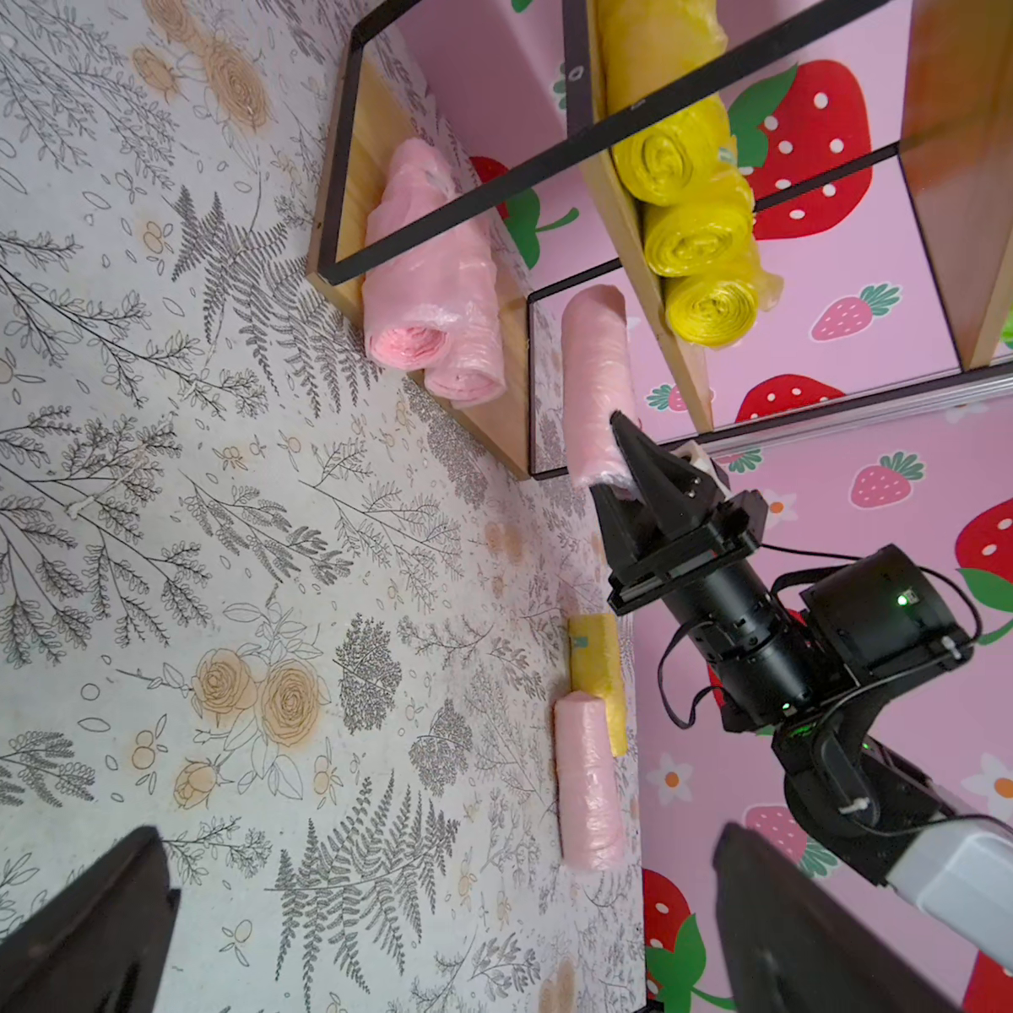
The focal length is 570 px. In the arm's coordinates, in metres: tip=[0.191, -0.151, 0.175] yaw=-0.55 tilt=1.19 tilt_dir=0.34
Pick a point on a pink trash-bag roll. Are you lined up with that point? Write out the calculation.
Pink trash-bag roll: pixel (425, 293)
Going straight down, the gripper lands at: (14, 797)
Gap right in the picture ≈ 0.133 m
Gap up in the picture ≈ 0.248 m
Picture right, in the arm's axes = (cos(yaw), sin(yaw)) = (cos(-0.55), sin(-0.55)) = (0.853, -0.523)
Picture up, in the arm's axes = (-sin(yaw), cos(yaw)) = (0.523, 0.853)
Move = gap right × picture right + gap up × picture up = 0.133 × (0.853, -0.523) + 0.248 × (0.523, 0.853) = (0.243, 0.142) m
Target = tip + move = (0.191, -0.151) + (0.243, 0.142) = (0.434, -0.009) m
Distance to move = √(0.243² + 0.142²) = 0.281 m
Lined up (within 0.02 m)? 0.281 ≥ 0.02, so no
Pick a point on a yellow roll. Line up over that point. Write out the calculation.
Yellow roll: pixel (695, 234)
Going straight down, the gripper lands at: (14, 797)
Gap right in the picture ≈ 0.177 m
Gap up in the picture ≈ 0.248 m
Picture right, in the arm's axes = (cos(yaw), sin(yaw)) = (cos(-0.55), sin(-0.55)) = (0.853, -0.523)
Picture up, in the arm's axes = (-sin(yaw), cos(yaw)) = (0.523, 0.853)
Move = gap right × picture right + gap up × picture up = 0.177 × (0.853, -0.523) + 0.248 × (0.523, 0.853) = (0.281, 0.119) m
Target = tip + move = (0.191, -0.151) + (0.281, 0.119) = (0.472, -0.032) m
Distance to move = √(0.281² + 0.119²) = 0.305 m
Lined up to begin with (within 0.02 m)? 0.305 ≥ 0.02, so no
